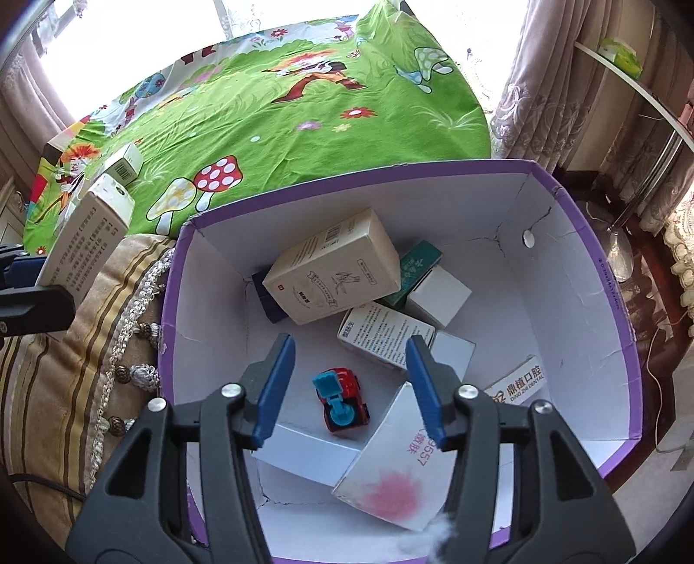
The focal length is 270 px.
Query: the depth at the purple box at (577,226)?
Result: 15.0 centimeters
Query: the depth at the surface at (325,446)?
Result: 16.2 centimeters
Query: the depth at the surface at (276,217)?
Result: 19.9 centimeters
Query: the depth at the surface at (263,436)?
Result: 6.6 centimeters
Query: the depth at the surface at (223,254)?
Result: 22.3 centimeters
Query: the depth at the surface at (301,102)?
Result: 26.8 centimeters
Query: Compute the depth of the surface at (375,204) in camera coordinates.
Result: 20.4 centimeters
